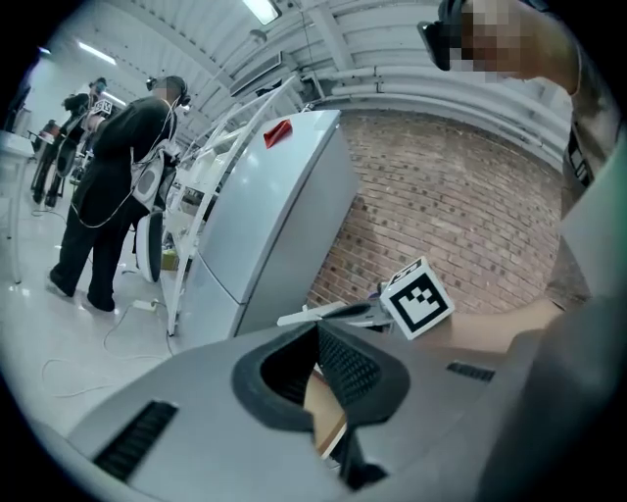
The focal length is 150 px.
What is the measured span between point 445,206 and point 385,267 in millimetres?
553

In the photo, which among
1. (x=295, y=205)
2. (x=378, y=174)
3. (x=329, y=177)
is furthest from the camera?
(x=378, y=174)

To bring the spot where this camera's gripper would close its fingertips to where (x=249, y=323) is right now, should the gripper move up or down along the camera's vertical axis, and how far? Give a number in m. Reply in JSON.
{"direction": "down", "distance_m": 0.253}

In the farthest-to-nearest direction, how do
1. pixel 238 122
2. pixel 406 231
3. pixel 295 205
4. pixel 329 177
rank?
1. pixel 238 122
2. pixel 406 231
3. pixel 329 177
4. pixel 295 205

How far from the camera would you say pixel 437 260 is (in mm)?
710

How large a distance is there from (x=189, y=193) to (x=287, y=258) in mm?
1667

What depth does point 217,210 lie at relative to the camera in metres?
0.66

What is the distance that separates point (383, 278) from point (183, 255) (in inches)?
45.63

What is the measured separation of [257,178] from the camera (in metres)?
0.56

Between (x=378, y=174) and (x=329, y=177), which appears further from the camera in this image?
(x=378, y=174)

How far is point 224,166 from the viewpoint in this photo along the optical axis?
2.208 ft

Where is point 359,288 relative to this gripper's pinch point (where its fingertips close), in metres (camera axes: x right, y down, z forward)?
(0.261, 0.182, 0.766)

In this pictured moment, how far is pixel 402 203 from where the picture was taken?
33.70 inches

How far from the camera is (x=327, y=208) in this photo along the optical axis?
713 mm

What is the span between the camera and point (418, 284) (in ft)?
0.48

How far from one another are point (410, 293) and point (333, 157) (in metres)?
0.63

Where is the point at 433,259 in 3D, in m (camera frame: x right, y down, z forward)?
(0.679, 0.051, 0.721)

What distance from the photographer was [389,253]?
2.754 feet

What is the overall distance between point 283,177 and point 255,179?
0.16 m

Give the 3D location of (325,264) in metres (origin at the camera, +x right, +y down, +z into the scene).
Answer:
(0.072, 0.094, 1.005)

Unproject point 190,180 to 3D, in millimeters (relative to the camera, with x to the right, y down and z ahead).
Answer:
(-1106, -619, 1016)

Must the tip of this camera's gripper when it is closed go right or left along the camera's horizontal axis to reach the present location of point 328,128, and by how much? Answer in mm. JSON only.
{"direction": "right", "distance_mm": 43}

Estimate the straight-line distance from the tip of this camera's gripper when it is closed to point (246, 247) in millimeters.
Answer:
471

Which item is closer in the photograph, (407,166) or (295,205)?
(295,205)

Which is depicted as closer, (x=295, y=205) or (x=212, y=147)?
(x=295, y=205)

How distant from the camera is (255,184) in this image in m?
0.56

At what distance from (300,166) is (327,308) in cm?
62.0
